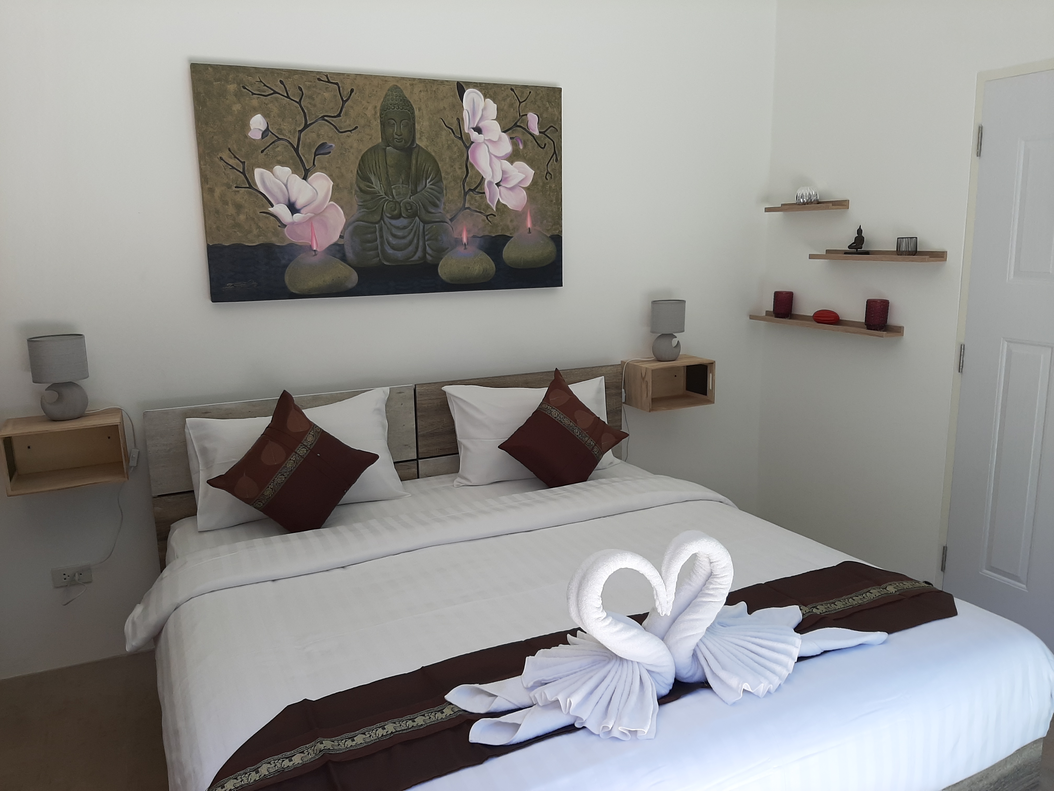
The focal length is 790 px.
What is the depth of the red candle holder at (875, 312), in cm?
321.6
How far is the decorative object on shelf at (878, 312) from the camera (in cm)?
321.6
